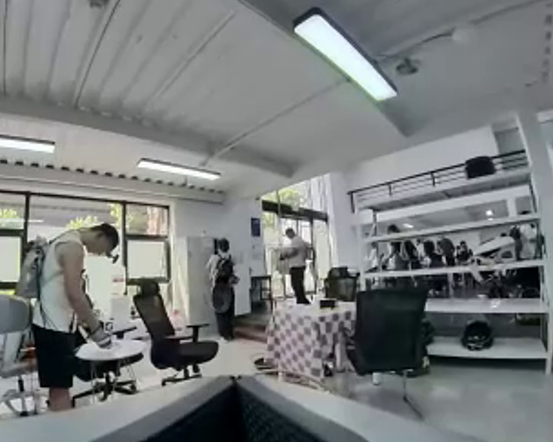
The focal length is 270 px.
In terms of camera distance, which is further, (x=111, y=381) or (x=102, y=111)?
(x=102, y=111)

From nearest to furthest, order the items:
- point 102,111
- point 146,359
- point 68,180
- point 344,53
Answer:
point 344,53 → point 102,111 → point 146,359 → point 68,180

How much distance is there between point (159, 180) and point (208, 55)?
3106 mm

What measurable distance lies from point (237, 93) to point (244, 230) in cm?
344.5

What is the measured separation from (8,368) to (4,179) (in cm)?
327.9

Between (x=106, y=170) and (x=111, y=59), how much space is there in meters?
2.515

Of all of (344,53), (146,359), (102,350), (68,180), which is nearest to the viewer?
(102,350)

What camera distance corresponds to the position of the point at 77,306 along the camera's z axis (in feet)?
4.214

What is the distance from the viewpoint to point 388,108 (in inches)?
120.54

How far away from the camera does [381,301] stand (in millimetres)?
1707

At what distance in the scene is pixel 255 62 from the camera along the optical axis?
2.245m

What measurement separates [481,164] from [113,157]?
4560mm

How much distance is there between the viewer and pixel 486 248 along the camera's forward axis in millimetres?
2403

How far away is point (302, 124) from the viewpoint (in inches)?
131.35

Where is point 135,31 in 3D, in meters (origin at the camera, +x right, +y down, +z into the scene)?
(-0.998, -1.446, 1.685)

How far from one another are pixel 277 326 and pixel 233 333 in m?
2.253

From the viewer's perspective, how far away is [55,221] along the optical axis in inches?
142.42

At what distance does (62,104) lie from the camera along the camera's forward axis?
221.7cm

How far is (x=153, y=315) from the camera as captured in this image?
2.224 meters

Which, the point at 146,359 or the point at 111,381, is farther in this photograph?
the point at 146,359

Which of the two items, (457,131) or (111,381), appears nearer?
(111,381)

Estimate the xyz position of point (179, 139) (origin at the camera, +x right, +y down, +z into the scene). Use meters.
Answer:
(-1.179, -1.033, 3.203)

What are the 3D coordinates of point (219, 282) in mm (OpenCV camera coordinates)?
(-935, 1015, 4337)
